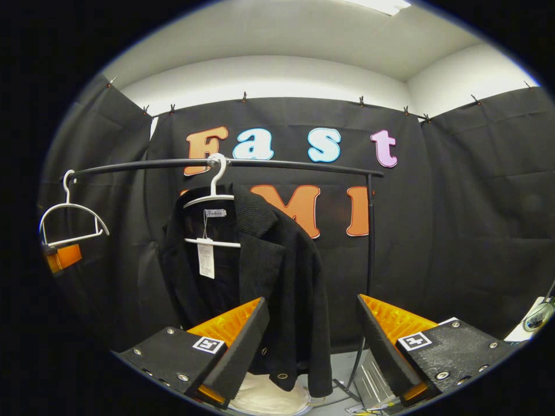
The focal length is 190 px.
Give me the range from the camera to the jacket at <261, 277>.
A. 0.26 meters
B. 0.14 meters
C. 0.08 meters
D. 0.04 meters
A. 0.26 meters
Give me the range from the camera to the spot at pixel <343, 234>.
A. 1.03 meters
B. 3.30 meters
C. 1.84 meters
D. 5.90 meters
A. 1.03 meters
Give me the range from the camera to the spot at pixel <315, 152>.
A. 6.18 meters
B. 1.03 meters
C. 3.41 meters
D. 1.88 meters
B. 1.03 meters
